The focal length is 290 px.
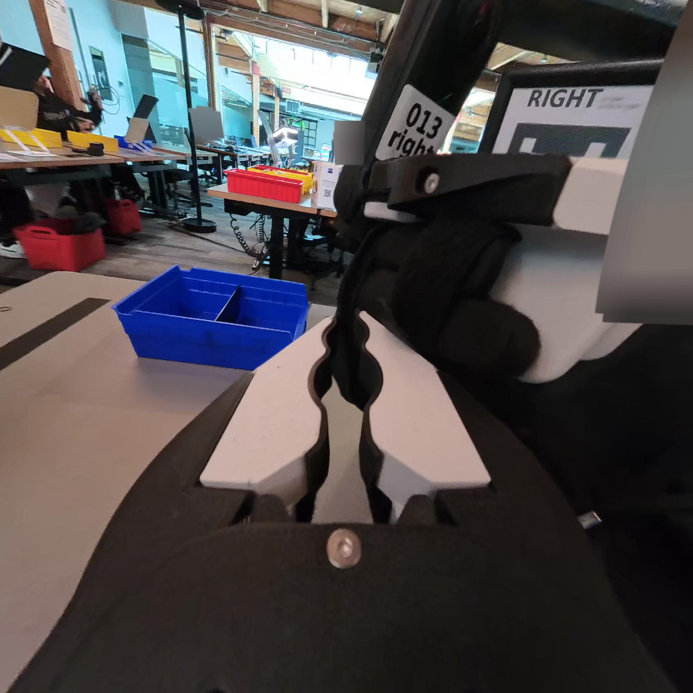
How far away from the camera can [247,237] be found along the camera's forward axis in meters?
3.681

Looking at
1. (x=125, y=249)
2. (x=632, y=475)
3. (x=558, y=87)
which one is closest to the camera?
(x=632, y=475)

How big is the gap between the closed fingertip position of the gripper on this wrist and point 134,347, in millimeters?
508

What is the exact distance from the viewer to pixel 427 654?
3.9cm

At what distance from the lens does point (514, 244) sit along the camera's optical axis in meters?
0.089

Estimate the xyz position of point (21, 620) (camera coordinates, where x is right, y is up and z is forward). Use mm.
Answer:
(-267, -224, 238)

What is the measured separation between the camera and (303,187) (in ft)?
6.716

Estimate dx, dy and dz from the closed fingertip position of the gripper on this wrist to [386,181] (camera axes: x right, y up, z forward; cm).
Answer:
(1.5, 4.6, -4.3)

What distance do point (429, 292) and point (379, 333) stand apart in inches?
1.03

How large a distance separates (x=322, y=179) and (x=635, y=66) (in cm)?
150.8

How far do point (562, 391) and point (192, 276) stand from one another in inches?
26.92

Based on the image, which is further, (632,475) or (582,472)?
(582,472)

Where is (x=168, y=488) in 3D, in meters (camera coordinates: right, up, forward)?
(-0.038, -0.030, 0.062)

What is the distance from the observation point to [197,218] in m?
3.504

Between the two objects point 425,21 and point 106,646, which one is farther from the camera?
point 425,21

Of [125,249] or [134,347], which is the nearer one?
[134,347]

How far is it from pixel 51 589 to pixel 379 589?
382mm

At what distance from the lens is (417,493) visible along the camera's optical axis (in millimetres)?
64

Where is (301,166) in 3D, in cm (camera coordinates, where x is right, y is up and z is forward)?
(-60.7, 240.9, 389.3)

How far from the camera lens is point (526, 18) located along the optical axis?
3.094 m

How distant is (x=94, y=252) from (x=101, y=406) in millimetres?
2626

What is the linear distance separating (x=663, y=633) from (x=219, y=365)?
57.3 centimetres

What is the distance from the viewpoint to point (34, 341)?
51.0cm

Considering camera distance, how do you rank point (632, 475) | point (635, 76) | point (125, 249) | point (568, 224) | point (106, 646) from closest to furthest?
point (106, 646) → point (568, 224) → point (632, 475) → point (635, 76) → point (125, 249)

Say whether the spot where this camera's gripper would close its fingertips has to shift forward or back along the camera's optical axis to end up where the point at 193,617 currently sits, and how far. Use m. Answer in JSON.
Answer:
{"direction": "back", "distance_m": 0.110}

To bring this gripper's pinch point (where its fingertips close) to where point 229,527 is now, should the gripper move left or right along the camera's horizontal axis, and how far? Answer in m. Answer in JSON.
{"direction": "left", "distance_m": 0.022}

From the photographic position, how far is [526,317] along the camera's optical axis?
8.6 cm
